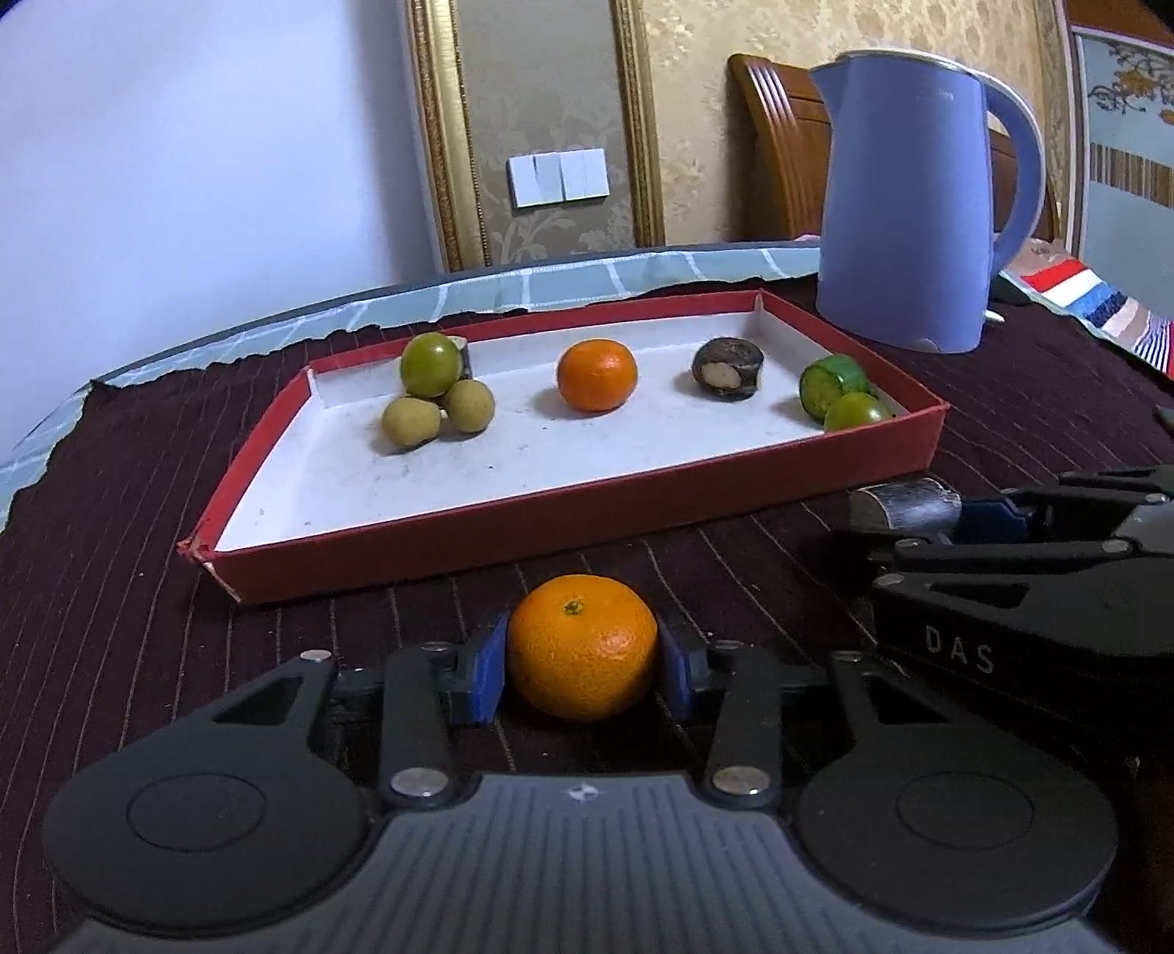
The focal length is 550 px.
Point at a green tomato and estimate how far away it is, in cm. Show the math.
Location: (430, 362)
Edges: (430, 332), (430, 398)
Span in pixels = 398 - 332 = 66 px
Actual span ≈ 3.4 cm
Distance from the camera = focal length * actual span / span in pixels = 550 * 3.4 / 66 = 28.3 cm
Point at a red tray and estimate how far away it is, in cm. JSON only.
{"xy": [315, 508], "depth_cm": 24.3}
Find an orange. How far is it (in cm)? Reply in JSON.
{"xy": [580, 657], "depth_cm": 12.6}
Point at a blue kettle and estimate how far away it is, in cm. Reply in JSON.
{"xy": [910, 249], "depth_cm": 31.4}
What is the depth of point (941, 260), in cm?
30.8
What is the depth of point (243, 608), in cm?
19.5
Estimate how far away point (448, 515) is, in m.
0.18
